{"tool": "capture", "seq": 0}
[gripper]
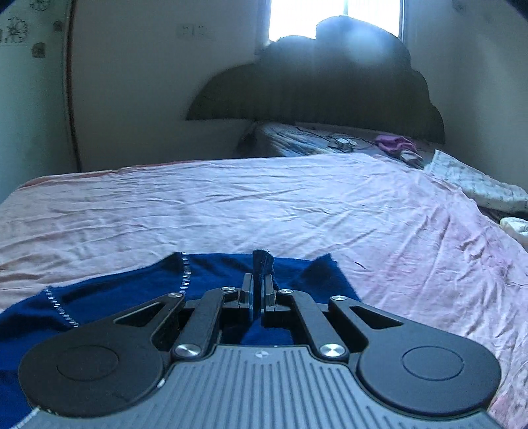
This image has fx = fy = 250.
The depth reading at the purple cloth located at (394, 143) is 1023 millimetres.
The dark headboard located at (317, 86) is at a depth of 1270 millimetres.
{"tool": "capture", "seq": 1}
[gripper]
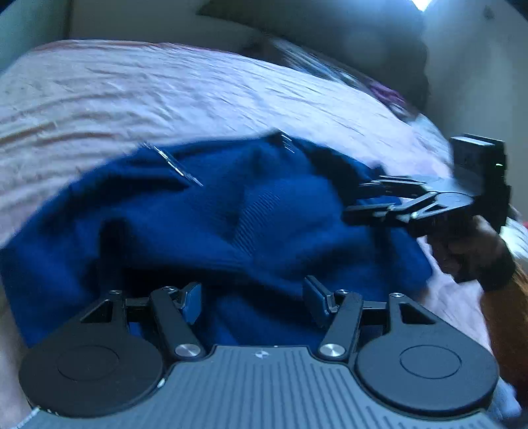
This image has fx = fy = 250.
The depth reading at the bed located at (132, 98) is 276 millimetres.
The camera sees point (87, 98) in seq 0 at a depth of 1011 millimetres.
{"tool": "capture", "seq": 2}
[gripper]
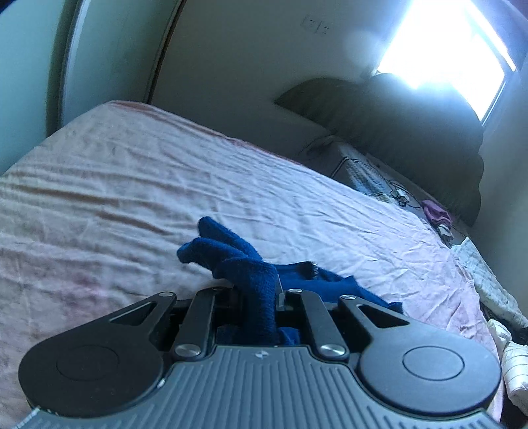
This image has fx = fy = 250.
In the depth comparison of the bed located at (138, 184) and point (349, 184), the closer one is the bed located at (138, 184).
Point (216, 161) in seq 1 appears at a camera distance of 261 millimetres.
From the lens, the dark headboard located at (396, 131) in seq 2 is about 1299 millimetres away.
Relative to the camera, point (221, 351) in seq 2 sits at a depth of 61 millimetres.
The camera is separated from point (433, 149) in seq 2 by 1318 millimetres.
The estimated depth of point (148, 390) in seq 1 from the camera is 43 millimetres.
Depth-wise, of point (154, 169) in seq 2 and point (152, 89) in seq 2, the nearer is point (154, 169) in seq 2.
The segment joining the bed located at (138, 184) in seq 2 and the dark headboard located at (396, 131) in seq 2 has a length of 1498 millimetres.
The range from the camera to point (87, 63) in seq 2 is 562 millimetres.
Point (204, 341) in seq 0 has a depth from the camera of 63 millimetres.
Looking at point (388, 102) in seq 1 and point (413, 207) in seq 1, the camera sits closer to point (413, 207) in seq 1.
